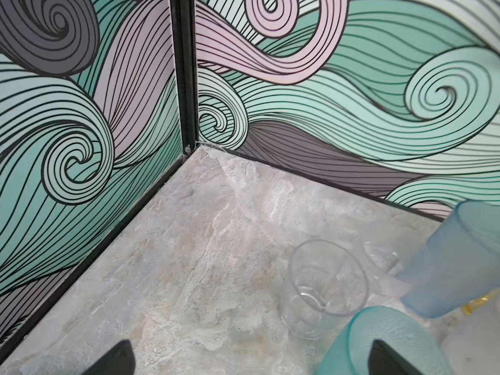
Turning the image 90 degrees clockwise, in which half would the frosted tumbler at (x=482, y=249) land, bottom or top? bottom
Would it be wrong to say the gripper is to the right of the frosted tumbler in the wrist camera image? yes
